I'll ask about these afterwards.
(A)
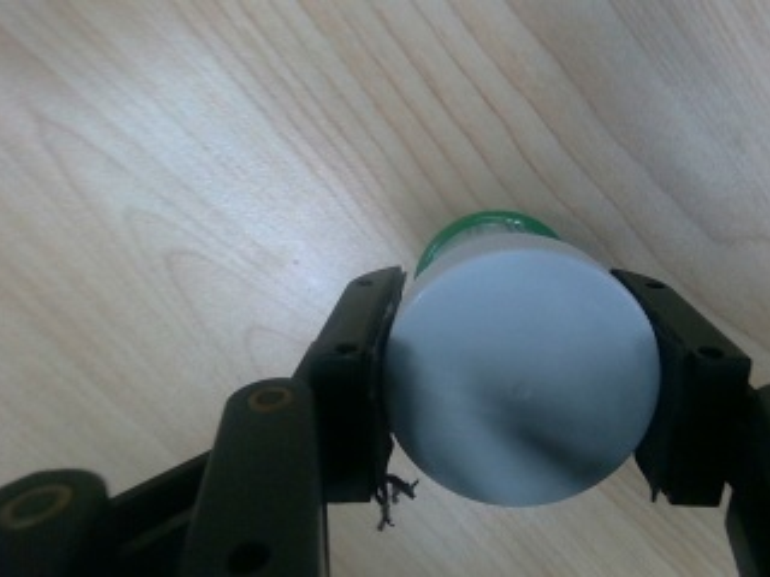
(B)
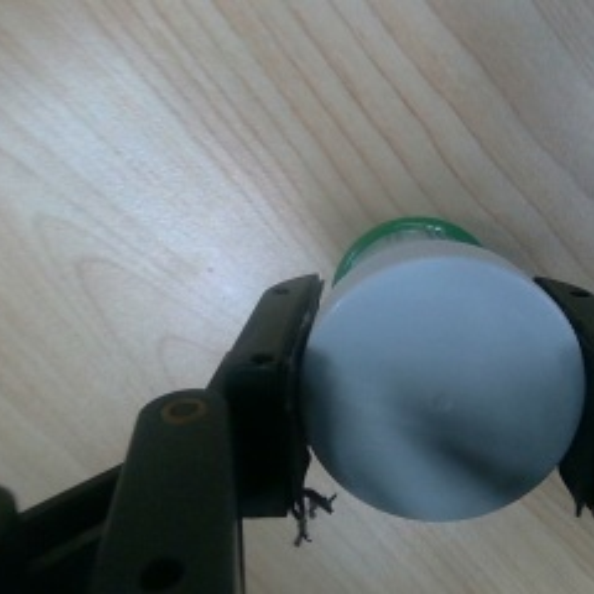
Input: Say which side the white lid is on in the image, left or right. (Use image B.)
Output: right
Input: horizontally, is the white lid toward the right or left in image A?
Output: right
